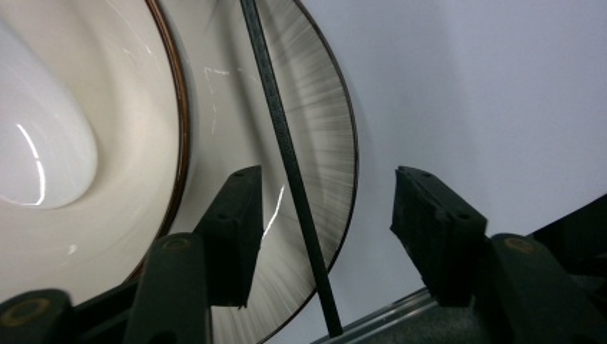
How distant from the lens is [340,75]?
119 millimetres

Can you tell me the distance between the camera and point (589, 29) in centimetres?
16.6

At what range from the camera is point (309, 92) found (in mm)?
122

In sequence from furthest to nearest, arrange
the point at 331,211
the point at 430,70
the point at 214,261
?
the point at 430,70
the point at 331,211
the point at 214,261

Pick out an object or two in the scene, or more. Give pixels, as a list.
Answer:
- black stick [287, 154]

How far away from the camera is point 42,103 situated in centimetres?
10.2

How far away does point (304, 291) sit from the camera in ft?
0.451

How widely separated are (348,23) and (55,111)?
12.2 cm

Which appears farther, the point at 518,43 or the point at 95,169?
the point at 518,43

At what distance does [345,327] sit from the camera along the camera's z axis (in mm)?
178

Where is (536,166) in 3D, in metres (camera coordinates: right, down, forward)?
(0.134, -0.003, 0.177)

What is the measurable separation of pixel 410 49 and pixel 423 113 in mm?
32

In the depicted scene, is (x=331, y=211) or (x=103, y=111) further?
(x=331, y=211)

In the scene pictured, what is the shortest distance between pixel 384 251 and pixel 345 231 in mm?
51

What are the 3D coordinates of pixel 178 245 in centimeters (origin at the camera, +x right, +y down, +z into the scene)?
(-2.6, 1.5, 6.4)

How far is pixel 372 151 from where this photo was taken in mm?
157

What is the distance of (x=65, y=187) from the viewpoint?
0.113m

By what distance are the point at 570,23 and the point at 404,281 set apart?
16.4cm
